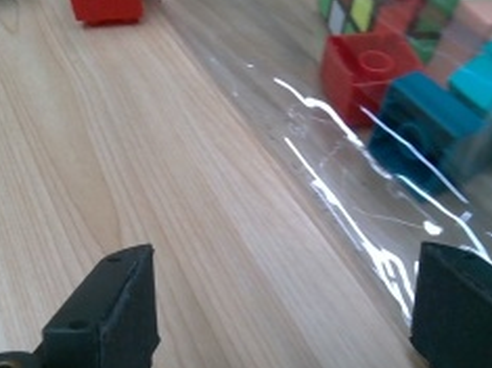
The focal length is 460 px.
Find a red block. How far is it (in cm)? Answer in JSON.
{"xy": [369, 59], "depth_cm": 17.5}
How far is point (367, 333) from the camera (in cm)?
13.7
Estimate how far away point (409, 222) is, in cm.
15.9
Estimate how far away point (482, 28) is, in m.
0.168
